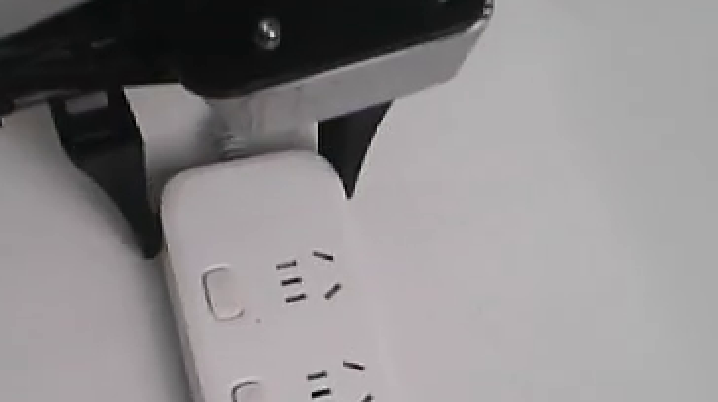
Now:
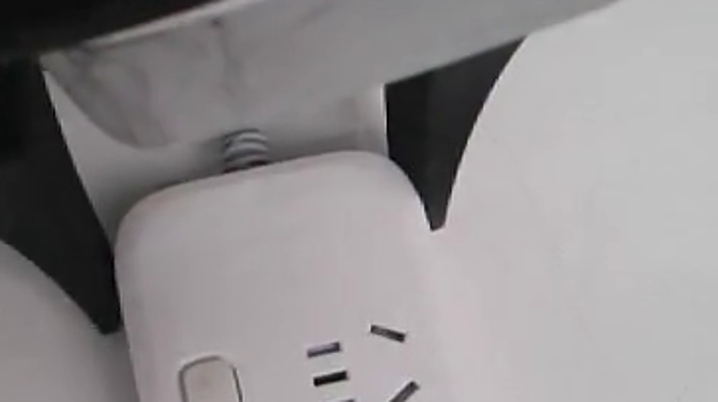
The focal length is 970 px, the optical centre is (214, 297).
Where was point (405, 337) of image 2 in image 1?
[333, 258]
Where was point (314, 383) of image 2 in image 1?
[281, 283]
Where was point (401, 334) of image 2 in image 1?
[331, 256]
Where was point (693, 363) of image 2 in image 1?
[494, 283]
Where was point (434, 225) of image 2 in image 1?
[349, 195]
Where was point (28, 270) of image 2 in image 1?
[94, 220]
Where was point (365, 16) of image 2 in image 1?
[348, 88]
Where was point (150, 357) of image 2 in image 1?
[185, 267]
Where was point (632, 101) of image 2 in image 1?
[460, 126]
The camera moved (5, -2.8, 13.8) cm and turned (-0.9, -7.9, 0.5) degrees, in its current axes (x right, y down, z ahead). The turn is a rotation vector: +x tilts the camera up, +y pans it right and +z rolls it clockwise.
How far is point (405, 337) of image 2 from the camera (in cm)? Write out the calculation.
Same point in image 1: (333, 258)
Lens distortion: small
Without the rotation = (333, 258) rotated by (0.9, 7.9, -0.5) degrees = (472, 240)
Parallax in y = 240 - 337 = -97 px
Pixels from centre = 240 - 297 = -57 px
Depth = (focal length × move down - pixels from centre × move ahead) / parallax = (970 × (-2.8) - (-57) × 13.8) / (-97) = (-2716 - (-786.6)) / (-97) = -1929.4 / (-97) = 19.9 cm
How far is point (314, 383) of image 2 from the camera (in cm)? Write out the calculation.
Same point in image 1: (281, 283)
Lens distortion: small
Without the rotation = (281, 283) rotated by (0.9, 7.9, -0.5) degrees = (417, 266)
Parallax in y = 266 - 383 = -117 px
Pixels from centre = 266 - 297 = -31 px
Depth = (focal length × move down - pixels from centre × move ahead) / parallax = (970 × (-2.8) - (-31) × 13.8) / (-117) = (-2716 - (-427.8)) / (-117) = -2288.2 / (-117) = 19.6 cm
